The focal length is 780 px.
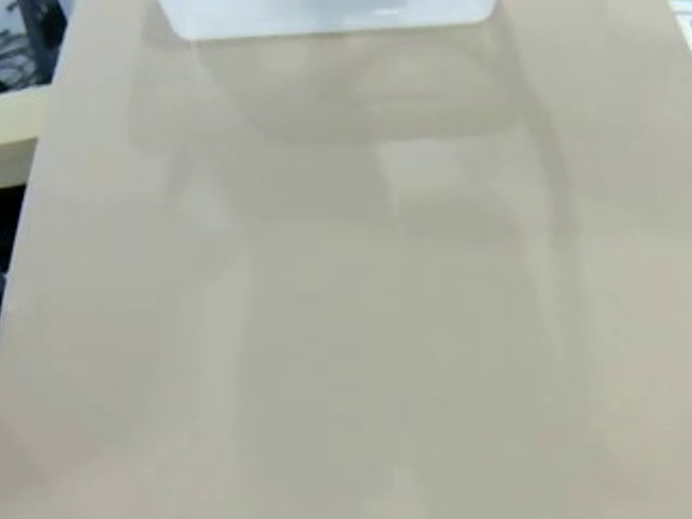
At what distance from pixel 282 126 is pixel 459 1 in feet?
0.620

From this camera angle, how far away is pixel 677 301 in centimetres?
54.1

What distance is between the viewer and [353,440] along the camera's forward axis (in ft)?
1.624

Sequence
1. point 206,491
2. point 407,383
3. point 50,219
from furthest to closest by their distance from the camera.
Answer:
point 50,219
point 407,383
point 206,491

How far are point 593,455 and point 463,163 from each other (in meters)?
0.248

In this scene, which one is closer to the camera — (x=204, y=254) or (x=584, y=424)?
(x=584, y=424)

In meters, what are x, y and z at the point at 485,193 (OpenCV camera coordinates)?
(0.107, -0.052, 0.597)

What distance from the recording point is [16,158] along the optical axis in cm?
159.8

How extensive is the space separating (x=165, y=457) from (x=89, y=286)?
0.498 ft

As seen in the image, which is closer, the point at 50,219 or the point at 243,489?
the point at 243,489

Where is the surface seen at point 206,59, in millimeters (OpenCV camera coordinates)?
(-123, -183, 691)

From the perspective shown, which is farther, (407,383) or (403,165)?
(403,165)

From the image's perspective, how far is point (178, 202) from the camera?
23.83 inches

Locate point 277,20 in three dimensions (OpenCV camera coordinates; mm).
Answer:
(-57, -211, 669)

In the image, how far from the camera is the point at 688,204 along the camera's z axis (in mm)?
588

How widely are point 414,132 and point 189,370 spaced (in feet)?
0.864

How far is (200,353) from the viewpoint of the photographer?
533mm

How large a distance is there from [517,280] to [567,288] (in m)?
0.037

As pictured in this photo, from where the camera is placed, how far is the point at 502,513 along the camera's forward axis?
0.465 metres

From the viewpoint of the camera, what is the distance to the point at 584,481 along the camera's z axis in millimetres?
473

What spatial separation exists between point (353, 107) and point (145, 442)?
0.321 m

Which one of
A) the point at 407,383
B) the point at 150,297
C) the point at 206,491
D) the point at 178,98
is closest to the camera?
the point at 206,491

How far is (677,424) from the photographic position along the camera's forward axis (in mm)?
492
